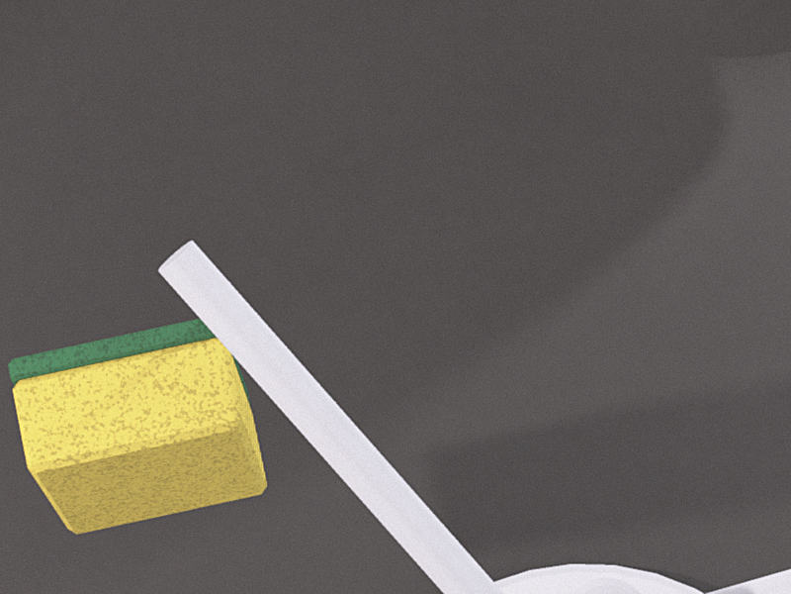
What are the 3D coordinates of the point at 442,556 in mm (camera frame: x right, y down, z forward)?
(12, 68, 960)

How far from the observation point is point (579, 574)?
116.5cm

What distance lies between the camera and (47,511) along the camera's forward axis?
1191 millimetres

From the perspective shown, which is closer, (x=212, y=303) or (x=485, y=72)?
(x=212, y=303)

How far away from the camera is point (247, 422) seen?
1017 mm

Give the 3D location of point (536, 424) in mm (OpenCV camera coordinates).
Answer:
(46, 42, 1192)

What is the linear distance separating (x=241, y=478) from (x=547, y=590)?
0.157 m

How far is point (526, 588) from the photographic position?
1164 millimetres

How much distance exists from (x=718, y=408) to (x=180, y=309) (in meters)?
0.180

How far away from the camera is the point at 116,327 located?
120.6cm

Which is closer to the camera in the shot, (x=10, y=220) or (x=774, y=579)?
(x=774, y=579)

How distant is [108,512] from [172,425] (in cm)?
7.5

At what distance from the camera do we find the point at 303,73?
1.226 metres

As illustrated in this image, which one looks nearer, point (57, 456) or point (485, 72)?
point (57, 456)

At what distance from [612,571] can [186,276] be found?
0.269 m

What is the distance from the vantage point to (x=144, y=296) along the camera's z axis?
3.964ft

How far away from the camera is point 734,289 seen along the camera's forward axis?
1.201 metres
